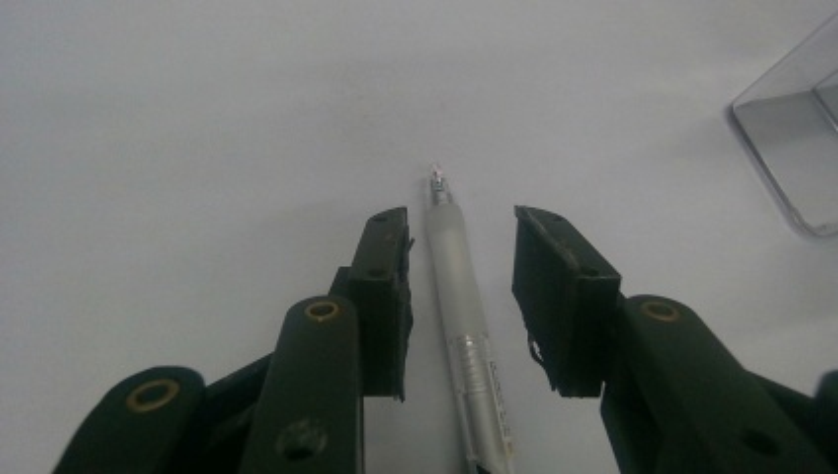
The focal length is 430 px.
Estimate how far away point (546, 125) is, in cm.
15.6
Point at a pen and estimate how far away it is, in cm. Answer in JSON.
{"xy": [487, 439], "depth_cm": 11.1}
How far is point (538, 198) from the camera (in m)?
0.144
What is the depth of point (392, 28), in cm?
16.7
